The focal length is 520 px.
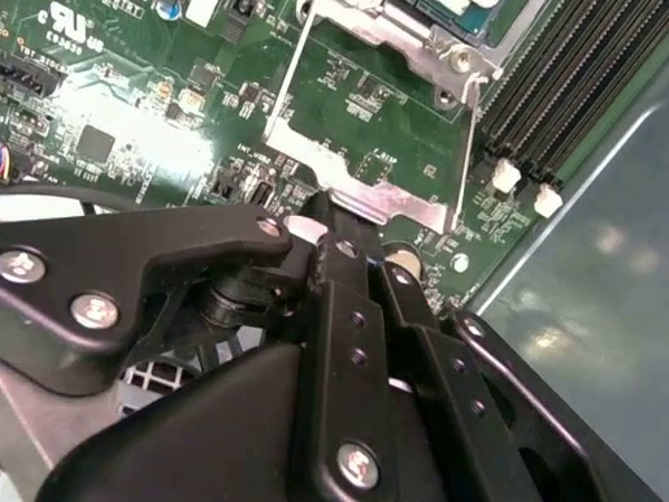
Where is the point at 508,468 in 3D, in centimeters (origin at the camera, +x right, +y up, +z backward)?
(2.5, -3.2, -7.6)

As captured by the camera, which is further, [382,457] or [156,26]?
[156,26]

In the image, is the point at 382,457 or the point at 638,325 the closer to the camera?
the point at 382,457

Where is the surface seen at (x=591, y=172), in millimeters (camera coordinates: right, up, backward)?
(97, 30, -198)

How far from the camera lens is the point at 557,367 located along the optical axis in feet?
0.697

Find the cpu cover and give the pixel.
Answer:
(392, 202)

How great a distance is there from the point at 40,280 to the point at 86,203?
0.444 ft

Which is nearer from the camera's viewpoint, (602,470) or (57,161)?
(602,470)

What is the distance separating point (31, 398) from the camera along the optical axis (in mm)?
63

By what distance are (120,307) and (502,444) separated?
61 millimetres

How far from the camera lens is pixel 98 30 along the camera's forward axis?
0.519 feet

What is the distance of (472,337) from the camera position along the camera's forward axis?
0.116 m

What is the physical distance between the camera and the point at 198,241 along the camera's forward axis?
0.310 feet

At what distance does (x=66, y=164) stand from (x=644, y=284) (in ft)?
0.675

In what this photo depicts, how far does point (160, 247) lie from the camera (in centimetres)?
8.6

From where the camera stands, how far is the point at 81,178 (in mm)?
181

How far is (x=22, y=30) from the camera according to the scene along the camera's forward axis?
15.5 cm

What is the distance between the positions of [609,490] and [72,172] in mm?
180
